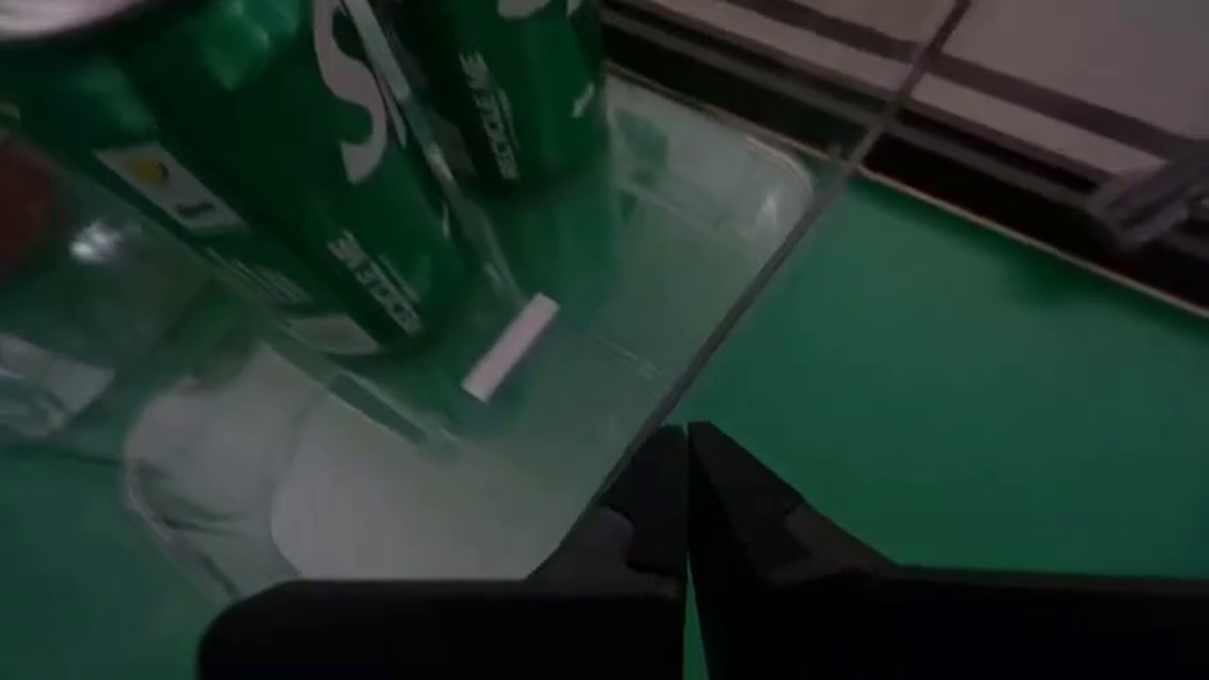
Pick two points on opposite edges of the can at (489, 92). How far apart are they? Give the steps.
Real size ≈ 5.7 cm
Endpoints: (418, 92), (601, 92)
Size in the image = 601 − 418 = 183 px
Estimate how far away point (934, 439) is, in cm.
18.6
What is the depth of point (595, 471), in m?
0.19
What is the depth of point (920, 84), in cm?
22.3
